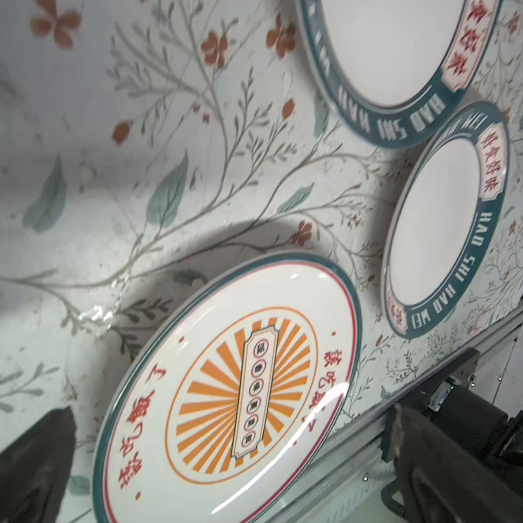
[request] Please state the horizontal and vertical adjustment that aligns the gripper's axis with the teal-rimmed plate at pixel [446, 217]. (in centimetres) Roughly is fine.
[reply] 18cm right, then 3cm down.
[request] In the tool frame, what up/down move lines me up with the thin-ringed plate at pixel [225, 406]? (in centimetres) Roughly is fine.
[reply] 7cm down.
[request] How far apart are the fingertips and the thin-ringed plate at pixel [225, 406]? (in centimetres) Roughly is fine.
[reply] Approximately 10cm.
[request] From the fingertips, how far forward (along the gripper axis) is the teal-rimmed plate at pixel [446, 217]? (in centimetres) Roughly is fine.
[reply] Approximately 20cm.
